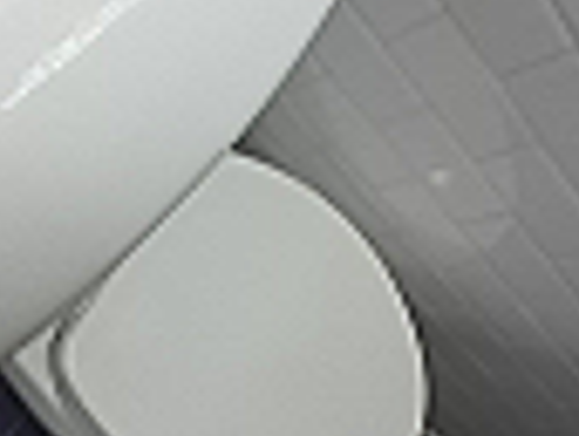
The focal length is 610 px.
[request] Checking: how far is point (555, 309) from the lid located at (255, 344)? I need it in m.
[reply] 0.361 metres
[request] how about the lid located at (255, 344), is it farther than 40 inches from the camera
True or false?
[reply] false
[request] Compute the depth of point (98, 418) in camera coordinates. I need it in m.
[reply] 0.552 metres
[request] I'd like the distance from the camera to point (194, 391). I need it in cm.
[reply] 62.6 centimetres
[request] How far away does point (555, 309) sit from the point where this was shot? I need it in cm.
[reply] 71.2 centimetres
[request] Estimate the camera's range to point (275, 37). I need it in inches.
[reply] 10.0 inches
